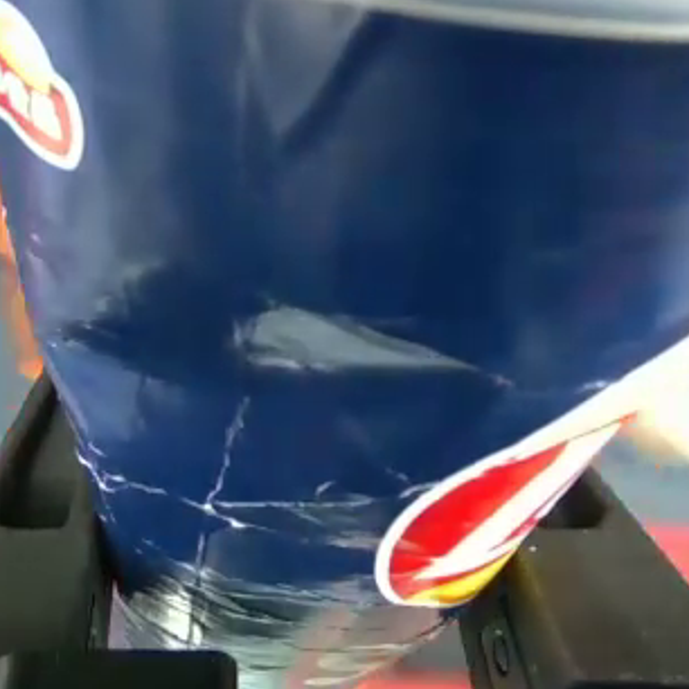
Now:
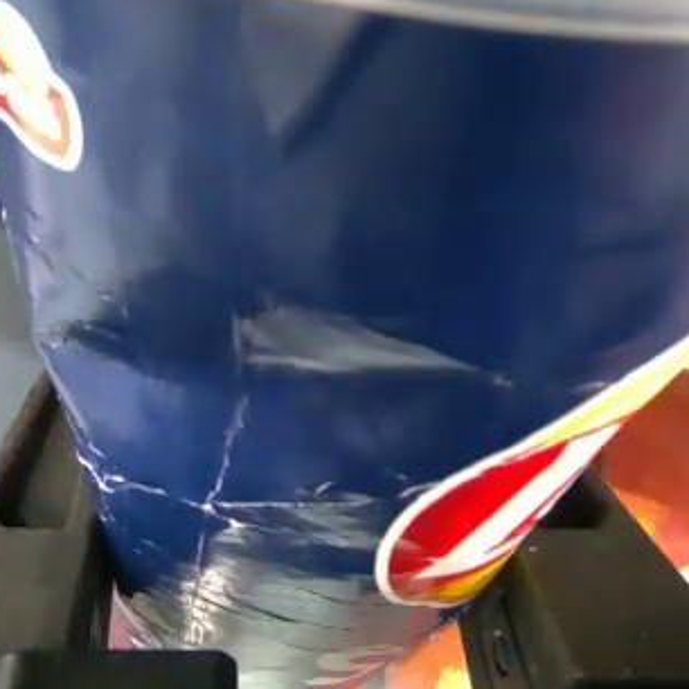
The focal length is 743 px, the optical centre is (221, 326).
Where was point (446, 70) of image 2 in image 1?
on the gripper
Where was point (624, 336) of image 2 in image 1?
on the gripper
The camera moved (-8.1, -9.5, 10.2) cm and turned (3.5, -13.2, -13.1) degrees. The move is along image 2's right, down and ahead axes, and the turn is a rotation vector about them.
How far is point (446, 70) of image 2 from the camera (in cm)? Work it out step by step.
Same point in image 1: it moves with the camera, so can't triangulate
Estimated depth ~ 3.8 cm
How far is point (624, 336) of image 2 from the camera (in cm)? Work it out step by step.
Same point in image 1: it moves with the camera, so can't triangulate
Estimated depth ~ 5.0 cm
